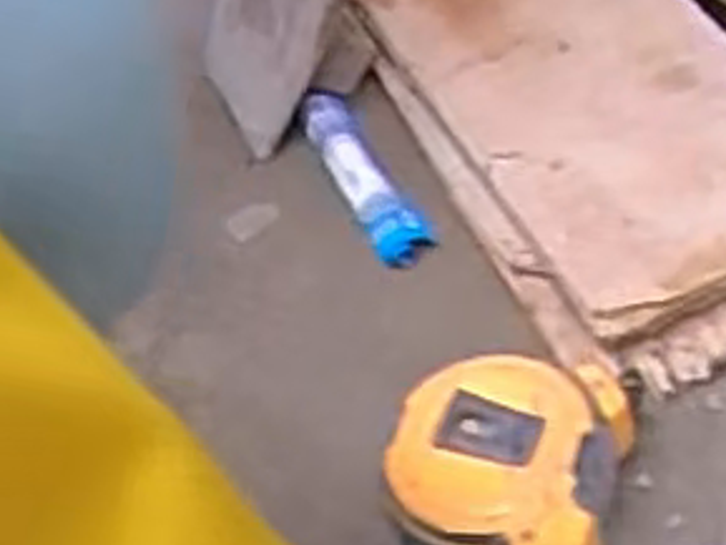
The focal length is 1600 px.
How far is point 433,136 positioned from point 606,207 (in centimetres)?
9.2

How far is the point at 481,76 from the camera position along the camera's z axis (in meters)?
0.65

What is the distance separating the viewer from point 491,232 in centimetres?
61.1

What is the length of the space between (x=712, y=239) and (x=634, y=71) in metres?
0.10

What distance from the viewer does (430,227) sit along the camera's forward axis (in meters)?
0.63

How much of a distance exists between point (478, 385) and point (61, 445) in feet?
1.24

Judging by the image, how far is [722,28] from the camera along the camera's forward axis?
25.13 inches

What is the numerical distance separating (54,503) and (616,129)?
1.581ft

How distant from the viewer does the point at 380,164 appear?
0.67m

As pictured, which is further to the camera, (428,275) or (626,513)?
(428,275)

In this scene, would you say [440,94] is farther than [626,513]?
Yes

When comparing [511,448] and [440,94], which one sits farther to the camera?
[440,94]

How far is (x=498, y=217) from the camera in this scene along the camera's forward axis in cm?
61.2

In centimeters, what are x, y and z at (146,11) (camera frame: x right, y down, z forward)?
(-9.3, -11.4, 70.5)

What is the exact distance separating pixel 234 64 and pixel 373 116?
0.210 ft

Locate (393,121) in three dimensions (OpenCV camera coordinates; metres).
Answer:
(0.013, -0.063, 0.670)

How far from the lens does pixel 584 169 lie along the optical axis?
23.94 inches

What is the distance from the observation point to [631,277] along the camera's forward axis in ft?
1.83

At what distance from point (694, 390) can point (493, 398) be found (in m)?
0.08

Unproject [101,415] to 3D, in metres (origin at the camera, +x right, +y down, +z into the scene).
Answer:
(-0.026, 0.014, 0.165)

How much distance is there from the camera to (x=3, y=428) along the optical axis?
158 mm
